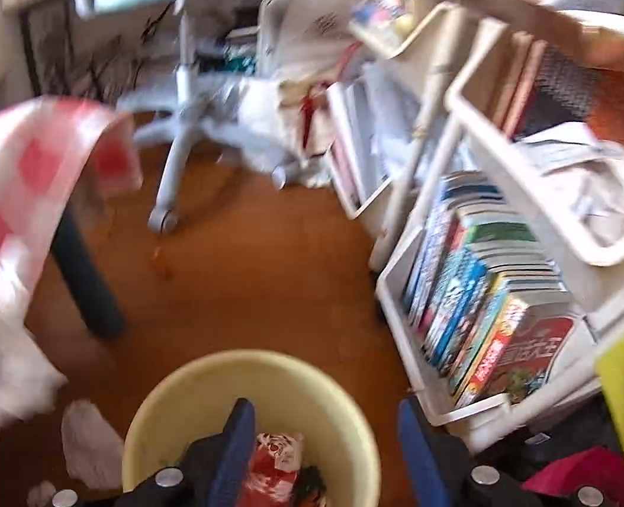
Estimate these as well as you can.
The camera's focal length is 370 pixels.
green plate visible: NO
camera range to the surface at (311, 498): 14.2 in
pixel of the bin: (357, 453)
the surface at (322, 424) distance from lens: 13.0 in
the surface at (500, 446) or the wooden floor located at (267, 289) farther away: the wooden floor located at (267, 289)
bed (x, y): can't see any bed
